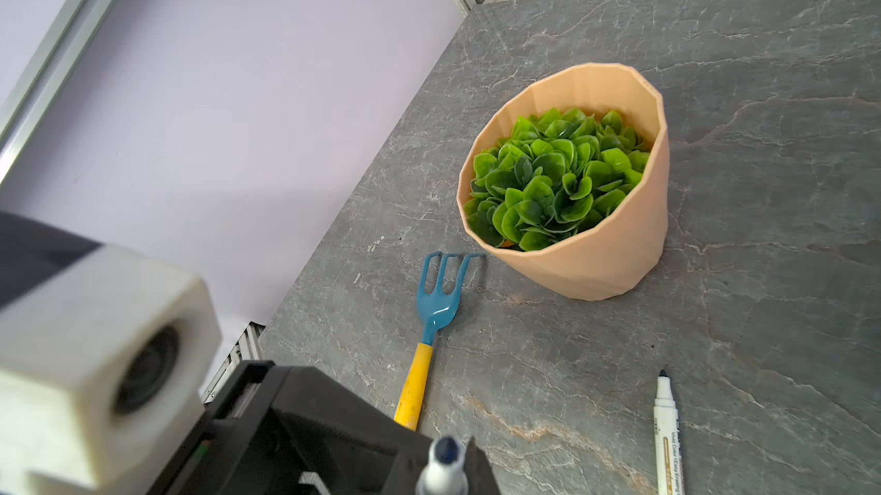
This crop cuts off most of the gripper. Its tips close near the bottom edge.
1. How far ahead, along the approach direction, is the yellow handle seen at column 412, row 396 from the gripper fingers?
20.1 cm along the approach axis.
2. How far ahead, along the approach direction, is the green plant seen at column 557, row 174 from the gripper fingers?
16.8 cm along the approach axis.
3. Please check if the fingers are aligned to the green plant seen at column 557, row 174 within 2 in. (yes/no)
No.
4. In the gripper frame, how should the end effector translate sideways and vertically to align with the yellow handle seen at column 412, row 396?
It's 2.2 cm to the left and 17.7 cm down.
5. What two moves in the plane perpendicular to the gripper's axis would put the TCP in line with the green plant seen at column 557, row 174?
The sideways and vertical offset from the gripper's axis to the green plant seen at column 557, row 174 is 8.1 cm to the right and 3.8 cm up.
